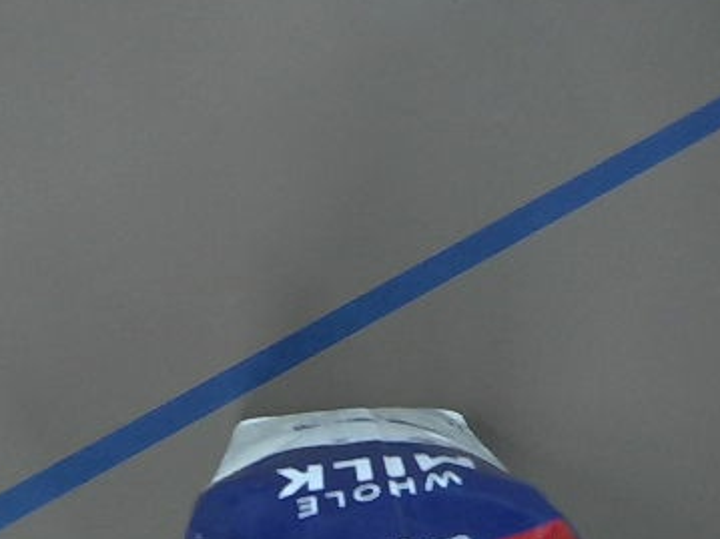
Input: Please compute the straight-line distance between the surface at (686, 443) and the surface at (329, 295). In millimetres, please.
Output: 141 millimetres
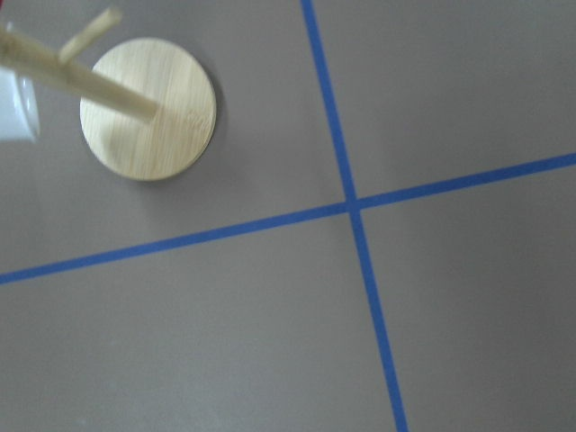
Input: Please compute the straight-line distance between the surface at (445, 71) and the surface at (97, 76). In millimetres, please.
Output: 273 millimetres
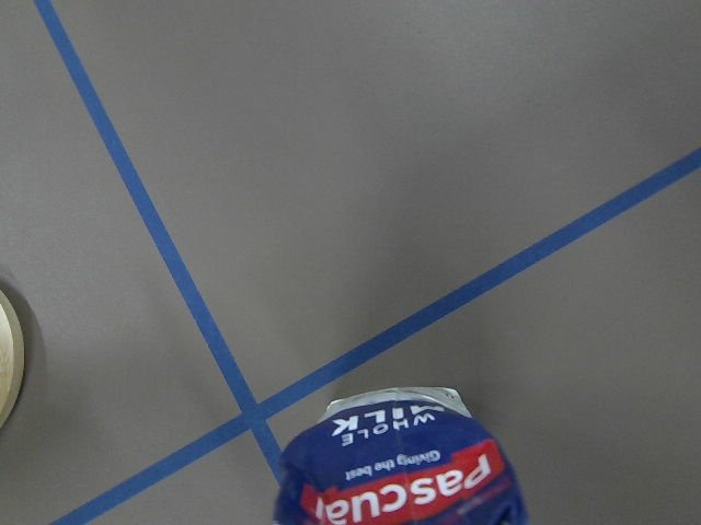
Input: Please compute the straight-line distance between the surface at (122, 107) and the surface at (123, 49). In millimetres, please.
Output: 41 millimetres
